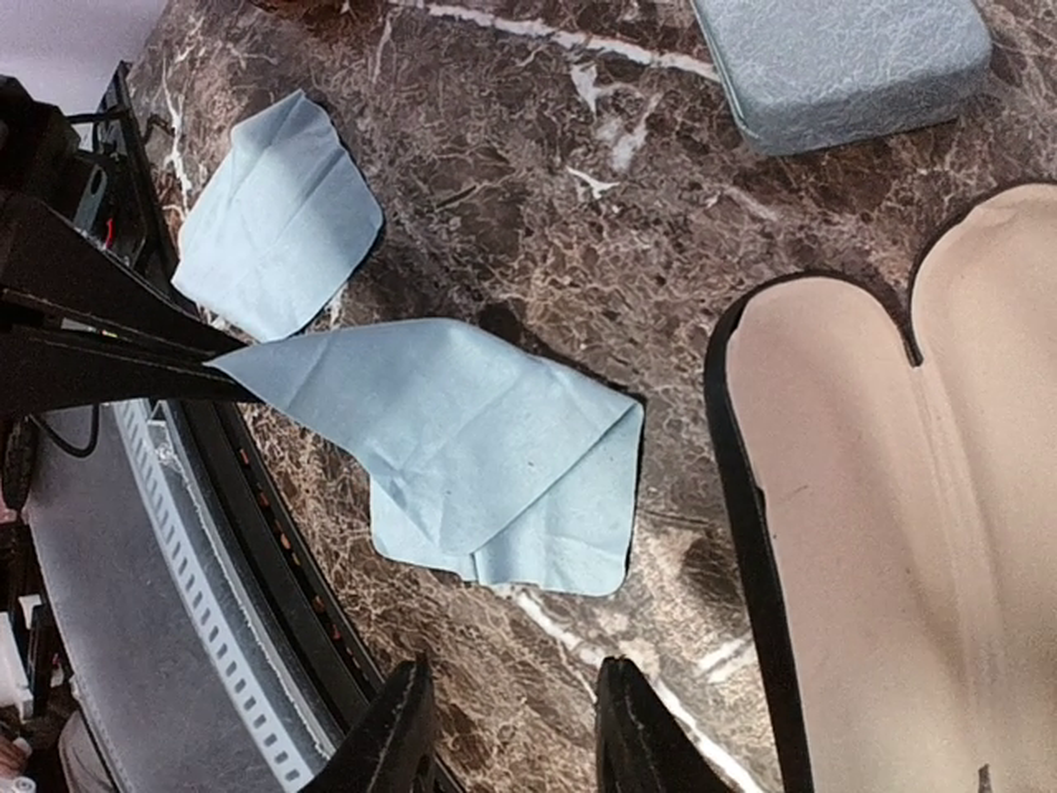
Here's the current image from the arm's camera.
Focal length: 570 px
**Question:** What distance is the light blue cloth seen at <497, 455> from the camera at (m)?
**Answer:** 0.167m.

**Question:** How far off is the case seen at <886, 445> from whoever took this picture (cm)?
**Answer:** 11.1cm.

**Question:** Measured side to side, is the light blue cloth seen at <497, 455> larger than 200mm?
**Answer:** No.

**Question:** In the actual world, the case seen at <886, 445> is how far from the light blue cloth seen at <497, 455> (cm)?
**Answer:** 10.7cm.

